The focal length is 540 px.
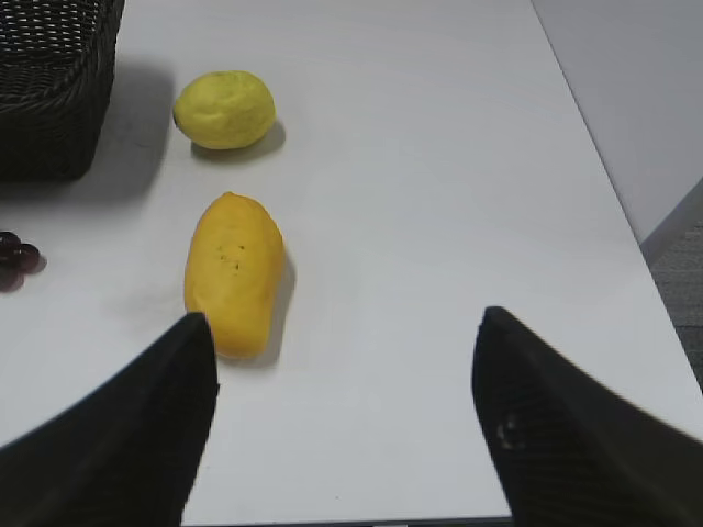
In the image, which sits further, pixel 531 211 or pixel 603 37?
pixel 603 37

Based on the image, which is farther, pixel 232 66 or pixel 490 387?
pixel 232 66

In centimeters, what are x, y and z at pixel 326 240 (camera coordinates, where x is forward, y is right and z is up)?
(40.5, -2.0, 0.2)

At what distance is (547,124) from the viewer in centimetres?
50.0

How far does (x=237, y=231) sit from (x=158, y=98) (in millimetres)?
217

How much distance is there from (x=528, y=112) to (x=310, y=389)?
335mm

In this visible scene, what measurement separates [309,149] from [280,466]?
257 millimetres

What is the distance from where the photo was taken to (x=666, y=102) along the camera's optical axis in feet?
1.317

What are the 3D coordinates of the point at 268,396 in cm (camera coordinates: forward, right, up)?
(33.3, -5.3, -9.5)

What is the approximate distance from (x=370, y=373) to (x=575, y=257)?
186 mm

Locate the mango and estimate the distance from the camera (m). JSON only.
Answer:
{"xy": [232, 273], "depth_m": 0.322}

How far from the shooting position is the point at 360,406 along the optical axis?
33.3 cm

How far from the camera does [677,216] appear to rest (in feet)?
1.302

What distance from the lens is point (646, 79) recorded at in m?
0.424

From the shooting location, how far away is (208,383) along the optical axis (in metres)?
0.114

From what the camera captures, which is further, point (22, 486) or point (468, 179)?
point (468, 179)

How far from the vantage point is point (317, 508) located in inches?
11.77

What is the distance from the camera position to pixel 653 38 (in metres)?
0.415
